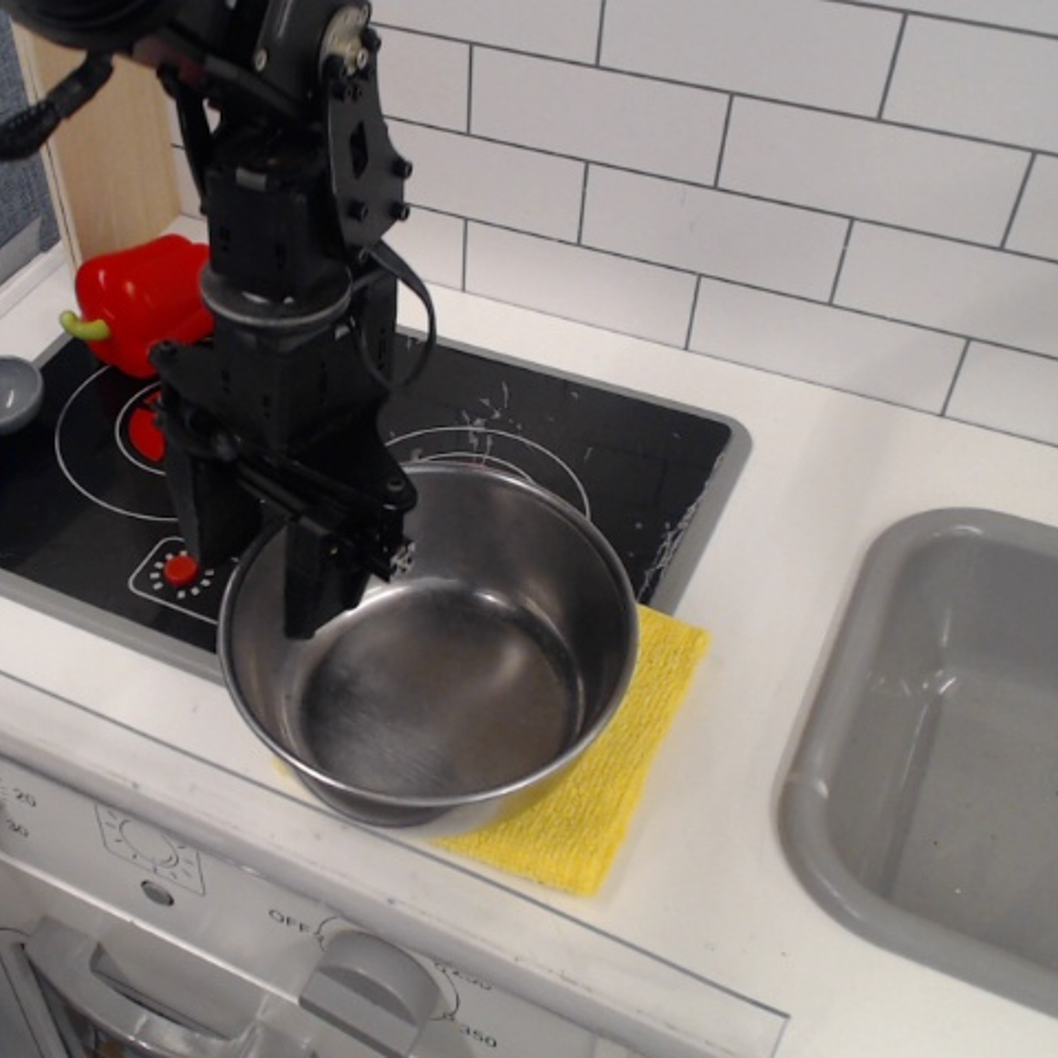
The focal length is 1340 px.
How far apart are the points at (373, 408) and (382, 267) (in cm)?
4.3
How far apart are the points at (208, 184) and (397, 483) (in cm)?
9.2
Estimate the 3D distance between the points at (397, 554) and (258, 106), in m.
0.124
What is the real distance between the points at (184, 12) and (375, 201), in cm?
9.3
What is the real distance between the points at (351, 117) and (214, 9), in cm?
5.4
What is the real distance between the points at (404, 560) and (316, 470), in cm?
3.5
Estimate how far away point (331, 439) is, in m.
0.371
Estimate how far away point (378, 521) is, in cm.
37.4
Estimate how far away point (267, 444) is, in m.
0.367
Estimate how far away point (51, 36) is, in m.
0.236
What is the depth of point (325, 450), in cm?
36.8
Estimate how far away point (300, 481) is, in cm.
38.5
